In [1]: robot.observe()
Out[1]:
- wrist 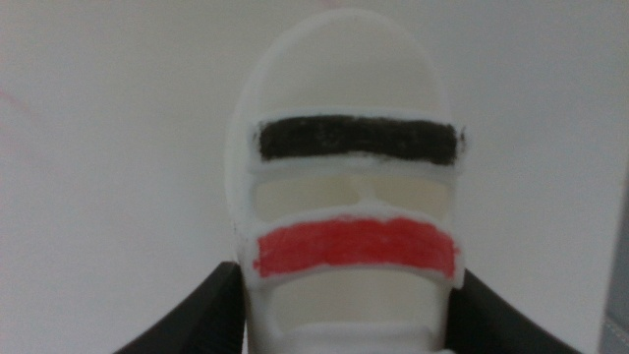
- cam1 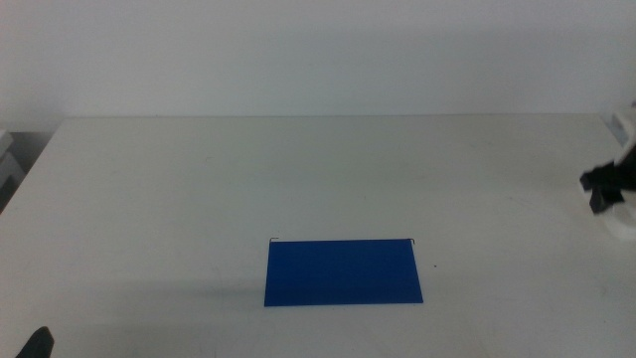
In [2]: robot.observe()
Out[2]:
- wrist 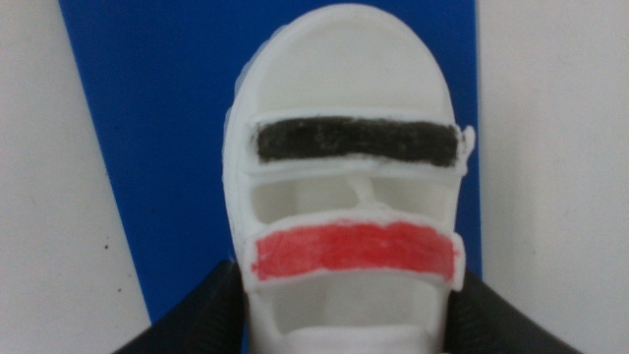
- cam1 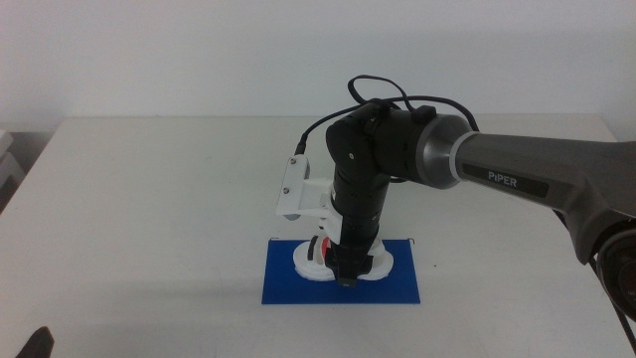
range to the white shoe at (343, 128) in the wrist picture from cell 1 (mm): 105
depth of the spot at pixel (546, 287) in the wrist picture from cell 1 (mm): 198
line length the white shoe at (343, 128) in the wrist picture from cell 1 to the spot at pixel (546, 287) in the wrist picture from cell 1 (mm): 147
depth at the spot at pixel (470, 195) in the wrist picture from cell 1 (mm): 191
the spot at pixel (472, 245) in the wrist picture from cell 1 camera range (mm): 193
